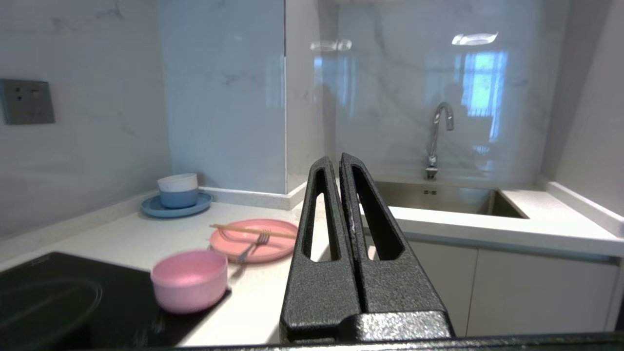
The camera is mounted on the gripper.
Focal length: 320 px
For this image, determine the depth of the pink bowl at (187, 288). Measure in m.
approximately 0.457 metres
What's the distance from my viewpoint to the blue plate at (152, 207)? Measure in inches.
approximately 36.7 inches
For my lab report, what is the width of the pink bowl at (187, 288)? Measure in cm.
approximately 10.3 centimetres
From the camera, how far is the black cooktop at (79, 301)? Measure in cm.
approximately 50.7 centimetres
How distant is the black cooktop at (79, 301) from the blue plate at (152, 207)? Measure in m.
approximately 0.450 metres
